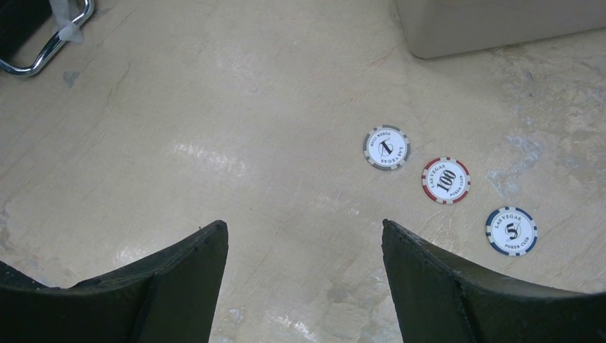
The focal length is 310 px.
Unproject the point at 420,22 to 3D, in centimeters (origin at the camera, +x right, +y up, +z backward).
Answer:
(8.8, 11.1, -23.1)

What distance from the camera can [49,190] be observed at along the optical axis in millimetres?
293

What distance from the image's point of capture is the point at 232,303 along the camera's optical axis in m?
0.26

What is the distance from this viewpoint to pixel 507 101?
0.27 metres

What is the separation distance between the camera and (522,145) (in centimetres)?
26.2

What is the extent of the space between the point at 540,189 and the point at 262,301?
0.25 m

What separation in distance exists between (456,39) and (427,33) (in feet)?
0.09

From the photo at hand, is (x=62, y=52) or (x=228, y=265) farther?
(x=62, y=52)

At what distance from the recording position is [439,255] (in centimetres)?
9.6

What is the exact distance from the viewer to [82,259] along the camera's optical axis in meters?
0.28

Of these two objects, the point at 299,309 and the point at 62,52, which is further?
the point at 62,52

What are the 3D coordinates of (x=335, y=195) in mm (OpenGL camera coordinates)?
(28, -21, -269)

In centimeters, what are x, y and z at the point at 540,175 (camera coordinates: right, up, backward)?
(20.0, -0.4, -25.6)

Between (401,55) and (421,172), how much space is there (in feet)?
0.36

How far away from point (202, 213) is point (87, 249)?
0.11 m

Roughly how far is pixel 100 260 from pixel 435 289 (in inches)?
11.58

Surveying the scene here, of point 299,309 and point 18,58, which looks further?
point 18,58

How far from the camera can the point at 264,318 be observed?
0.26 m

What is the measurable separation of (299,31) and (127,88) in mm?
175

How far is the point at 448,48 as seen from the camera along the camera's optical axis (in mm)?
257

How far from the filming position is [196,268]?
10.3 centimetres
